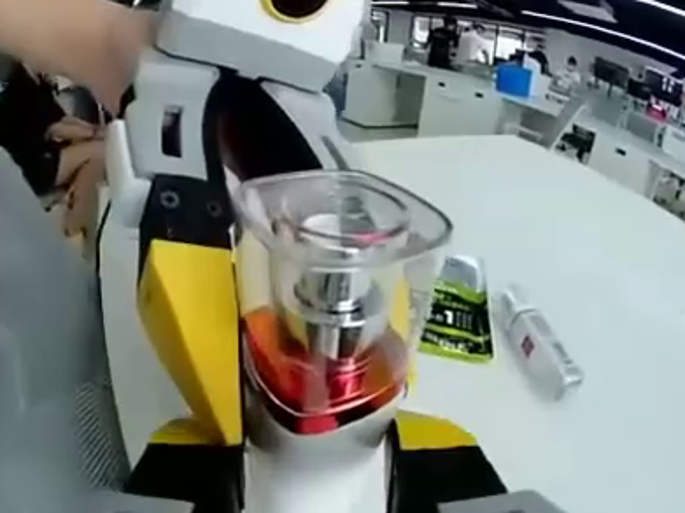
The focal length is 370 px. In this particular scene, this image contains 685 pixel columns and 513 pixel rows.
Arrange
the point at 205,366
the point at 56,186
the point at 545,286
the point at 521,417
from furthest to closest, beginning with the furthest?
the point at 56,186 → the point at 545,286 → the point at 521,417 → the point at 205,366

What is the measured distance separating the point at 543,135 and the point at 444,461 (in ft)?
8.21

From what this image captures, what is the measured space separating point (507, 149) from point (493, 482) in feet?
3.26

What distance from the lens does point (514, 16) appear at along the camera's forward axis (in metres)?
4.63

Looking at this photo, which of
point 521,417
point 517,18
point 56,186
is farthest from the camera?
point 517,18

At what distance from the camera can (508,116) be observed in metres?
2.45

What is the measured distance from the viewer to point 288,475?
0.09 meters

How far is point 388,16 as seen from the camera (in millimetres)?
4894

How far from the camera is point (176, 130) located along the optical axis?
0.331 feet

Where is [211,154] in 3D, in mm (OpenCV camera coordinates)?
(-39, -30, 102)

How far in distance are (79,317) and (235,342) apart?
27.9 centimetres

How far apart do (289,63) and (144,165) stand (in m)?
0.08

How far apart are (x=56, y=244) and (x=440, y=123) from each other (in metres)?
3.02

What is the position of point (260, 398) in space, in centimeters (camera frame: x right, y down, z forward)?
(-1.9, 3.3, 8.0)

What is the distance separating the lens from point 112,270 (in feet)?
1.10

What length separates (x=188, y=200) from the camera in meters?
0.09

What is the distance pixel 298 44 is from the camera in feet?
0.41

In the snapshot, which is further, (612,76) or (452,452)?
(612,76)

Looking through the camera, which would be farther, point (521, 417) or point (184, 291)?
point (521, 417)

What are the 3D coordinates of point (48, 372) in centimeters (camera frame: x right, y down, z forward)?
(-21.8, 8.9, 20.1)

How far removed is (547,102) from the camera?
2.51 metres

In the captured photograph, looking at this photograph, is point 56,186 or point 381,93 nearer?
point 56,186

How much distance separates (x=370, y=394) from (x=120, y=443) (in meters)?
0.20
